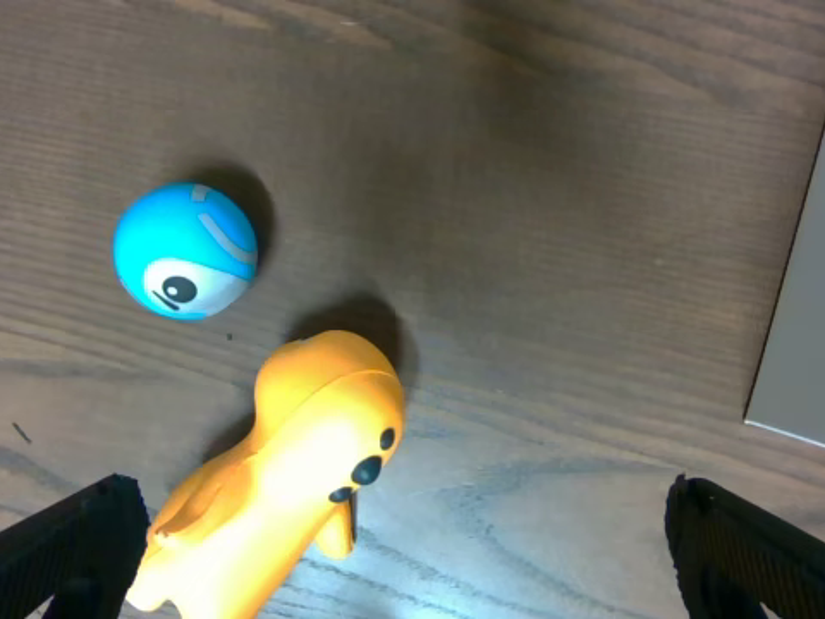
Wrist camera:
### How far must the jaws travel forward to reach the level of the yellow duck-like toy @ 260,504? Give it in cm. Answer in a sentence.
To be level with the yellow duck-like toy @ 260,504, the gripper must still advance 8.5 centimetres.

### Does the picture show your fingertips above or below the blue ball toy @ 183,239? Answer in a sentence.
The fingertips appear below the blue ball toy @ 183,239 in the picture.

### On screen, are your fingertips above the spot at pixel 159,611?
Yes.

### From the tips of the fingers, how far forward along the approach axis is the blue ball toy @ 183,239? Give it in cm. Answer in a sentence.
The blue ball toy @ 183,239 lies ahead of the gripper tips, along the gripper axis, by 13.8 centimetres.

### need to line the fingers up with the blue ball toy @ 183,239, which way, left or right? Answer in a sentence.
To reach the blue ball toy @ 183,239, the hand has to go left.

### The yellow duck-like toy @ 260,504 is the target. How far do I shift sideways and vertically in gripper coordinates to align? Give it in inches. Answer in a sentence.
The sideways and vertical offset from the gripper's axis to the yellow duck-like toy @ 260,504 is 2.0 inches left and 3.4 inches down.

